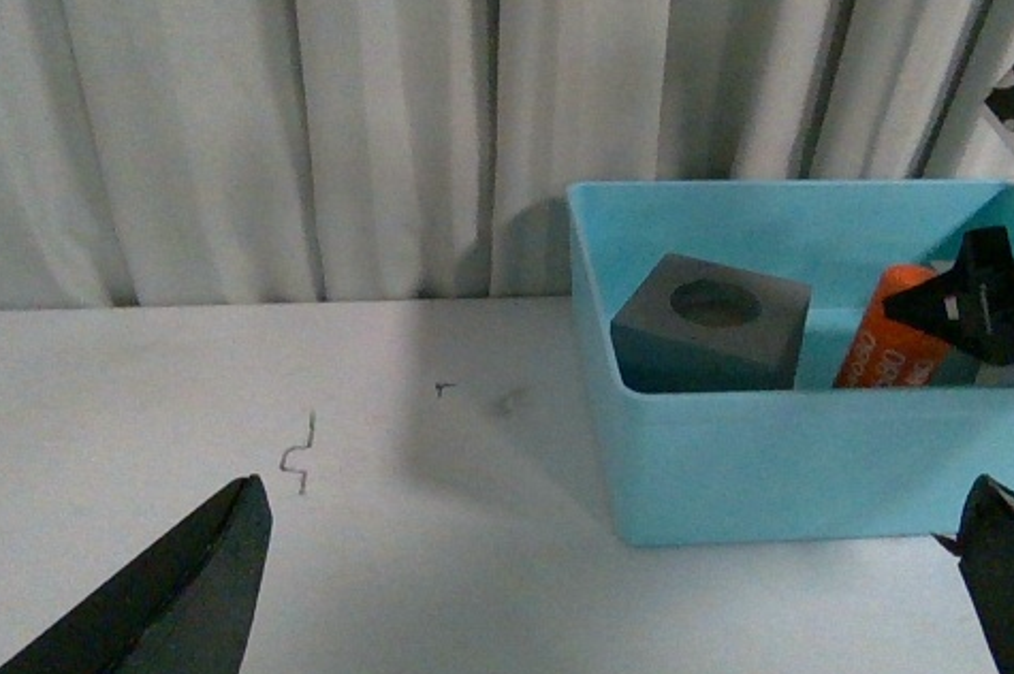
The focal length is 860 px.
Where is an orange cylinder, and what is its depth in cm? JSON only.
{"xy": [893, 352], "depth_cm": 44.3}
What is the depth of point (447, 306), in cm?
63.8
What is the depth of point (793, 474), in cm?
40.3
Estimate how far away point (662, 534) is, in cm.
42.7
